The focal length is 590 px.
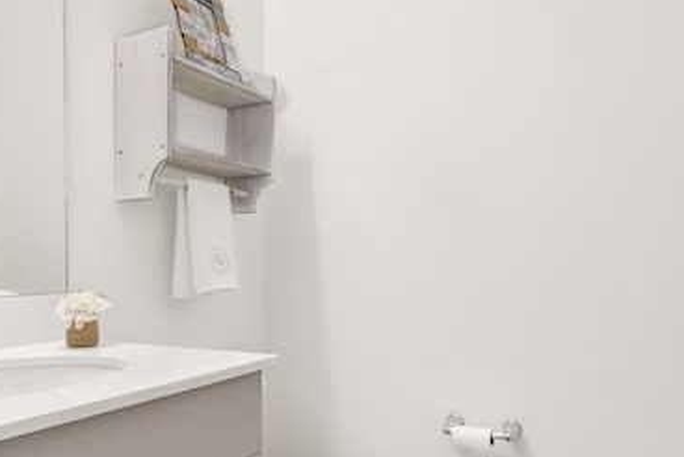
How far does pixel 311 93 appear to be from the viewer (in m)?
2.00

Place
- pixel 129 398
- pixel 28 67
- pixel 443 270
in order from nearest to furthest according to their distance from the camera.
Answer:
pixel 129 398 → pixel 28 67 → pixel 443 270

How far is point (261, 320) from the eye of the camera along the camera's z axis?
2.00 meters

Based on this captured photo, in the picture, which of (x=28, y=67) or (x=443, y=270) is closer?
(x=28, y=67)

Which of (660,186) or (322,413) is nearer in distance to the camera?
(660,186)

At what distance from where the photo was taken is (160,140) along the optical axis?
1.39m

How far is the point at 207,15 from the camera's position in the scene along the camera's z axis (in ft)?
5.43

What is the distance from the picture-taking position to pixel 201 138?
176 centimetres

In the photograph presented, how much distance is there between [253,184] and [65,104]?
565 mm

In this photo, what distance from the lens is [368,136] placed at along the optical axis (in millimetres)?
1884

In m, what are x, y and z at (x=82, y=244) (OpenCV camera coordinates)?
(-0.61, 0.04, 1.38)

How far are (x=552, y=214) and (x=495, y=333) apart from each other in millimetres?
362

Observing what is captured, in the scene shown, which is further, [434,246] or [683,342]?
[434,246]

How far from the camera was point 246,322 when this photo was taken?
1.92 meters

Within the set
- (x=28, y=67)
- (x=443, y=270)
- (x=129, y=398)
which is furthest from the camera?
(x=443, y=270)

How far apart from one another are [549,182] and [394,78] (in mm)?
575

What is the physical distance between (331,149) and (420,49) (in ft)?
1.34

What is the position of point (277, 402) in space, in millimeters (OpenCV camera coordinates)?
(-221, 602, 1975)

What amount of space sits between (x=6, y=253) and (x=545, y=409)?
137 centimetres

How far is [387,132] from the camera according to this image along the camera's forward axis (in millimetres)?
1853

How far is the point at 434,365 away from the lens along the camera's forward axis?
171 centimetres

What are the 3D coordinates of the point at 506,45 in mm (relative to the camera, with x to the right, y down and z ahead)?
(460, -504, 1699)

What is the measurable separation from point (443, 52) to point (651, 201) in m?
0.72
